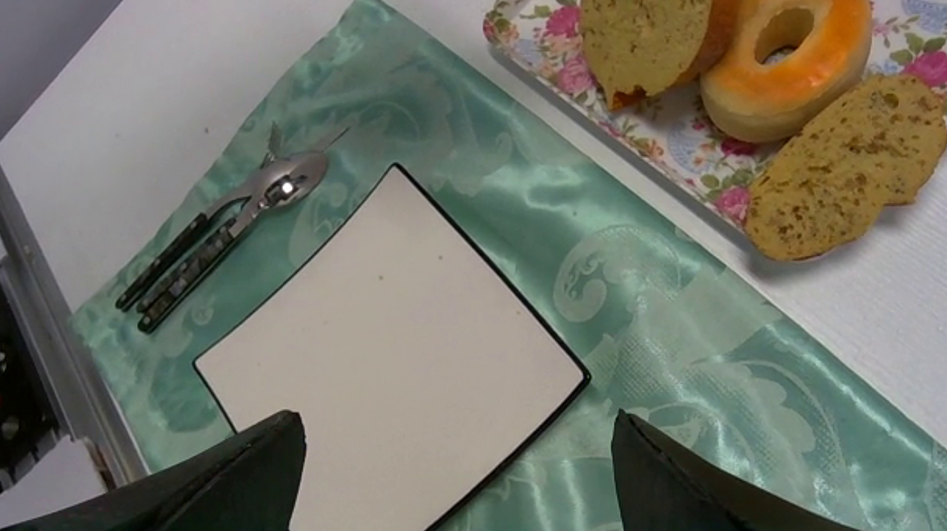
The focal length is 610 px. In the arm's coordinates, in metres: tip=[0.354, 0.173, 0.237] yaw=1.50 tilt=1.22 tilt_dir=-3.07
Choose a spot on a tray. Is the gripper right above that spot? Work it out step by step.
Tray: at (929, 38)
Where the gripper would land: (605, 498)
Offset right in the picture ~ 0.197 m
Offset up in the picture ~ 0.248 m
Picture right, in the arm's axes = (cos(yaw), sin(yaw)) = (cos(1.50), sin(1.50)) = (0.071, 0.997)
Picture up, in the arm's axes = (-sin(yaw), cos(yaw)) = (-0.997, 0.071)
Move = offset right * picture right + offset up * picture up = 0.197 * (0.071, 0.997) + 0.248 * (-0.997, 0.071) = (-0.233, 0.214) m
New position = tip + move = (0.354, 0.173) + (-0.233, 0.214) = (0.121, 0.387) m
Length of the move = sqrt((-0.233)**2 + 0.214**2) = 0.316 m
Lined up (within 0.02 m)? 0.316 >= 0.02, so no
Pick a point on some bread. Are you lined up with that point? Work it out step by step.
Bread: at (655, 30)
Where the gripper would land: (605, 498)
Offset right in the picture ~ 0.052 m
Offset up in the picture ~ 0.254 m
Picture right, in the arm's axes = (cos(yaw), sin(yaw)) = (cos(1.50), sin(1.50)) = (0.071, 0.997)
Picture up, in the arm's axes = (-sin(yaw), cos(yaw)) = (-0.997, 0.071)
Move = offset right * picture right + offset up * picture up = 0.052 * (0.071, 0.997) + 0.254 * (-0.997, 0.071) = (-0.250, 0.070) m
New position = tip + move = (0.354, 0.173) + (-0.250, 0.070) = (0.104, 0.243) m
Length of the move = sqrt((-0.250)**2 + 0.070**2) = 0.260 m
Lined up (within 0.02 m)? 0.260 >= 0.02, so no
